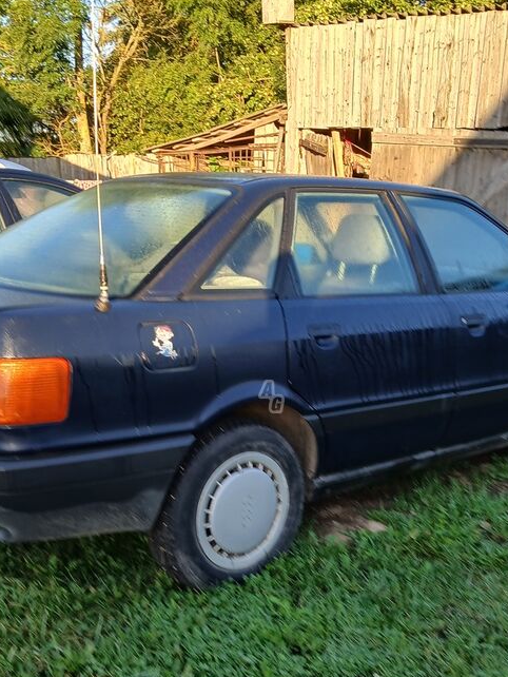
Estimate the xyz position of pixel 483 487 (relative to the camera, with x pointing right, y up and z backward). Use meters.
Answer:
(1.22, -0.79, -4.37)

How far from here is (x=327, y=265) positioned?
3.57 meters

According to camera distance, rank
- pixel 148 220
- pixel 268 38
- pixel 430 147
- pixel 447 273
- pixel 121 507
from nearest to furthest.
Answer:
pixel 121 507 → pixel 148 220 → pixel 447 273 → pixel 430 147 → pixel 268 38

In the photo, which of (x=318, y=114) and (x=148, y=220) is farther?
(x=318, y=114)

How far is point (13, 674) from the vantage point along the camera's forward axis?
2.56 metres

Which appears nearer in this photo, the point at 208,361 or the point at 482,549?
the point at 208,361

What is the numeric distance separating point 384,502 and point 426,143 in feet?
30.2

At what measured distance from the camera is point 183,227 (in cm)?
320

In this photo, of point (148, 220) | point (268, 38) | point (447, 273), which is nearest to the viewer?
point (148, 220)

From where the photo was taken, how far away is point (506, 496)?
4266mm

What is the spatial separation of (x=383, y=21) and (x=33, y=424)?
11.6 m

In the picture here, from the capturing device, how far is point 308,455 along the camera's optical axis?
3414mm

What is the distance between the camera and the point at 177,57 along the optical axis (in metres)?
32.0

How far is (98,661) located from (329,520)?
1534 mm

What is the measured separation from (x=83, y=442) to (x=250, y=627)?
2.83ft

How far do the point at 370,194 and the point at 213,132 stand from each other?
1868 cm

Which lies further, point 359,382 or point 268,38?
point 268,38

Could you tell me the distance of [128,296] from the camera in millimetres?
2906

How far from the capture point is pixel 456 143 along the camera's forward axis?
12.0 metres

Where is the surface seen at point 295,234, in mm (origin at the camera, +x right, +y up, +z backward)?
(171, 423, -3463)

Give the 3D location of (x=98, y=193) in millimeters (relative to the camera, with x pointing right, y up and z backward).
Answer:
(-549, 509, -3014)

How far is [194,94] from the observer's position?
3008 cm

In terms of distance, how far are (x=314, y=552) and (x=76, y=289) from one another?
4.74 feet
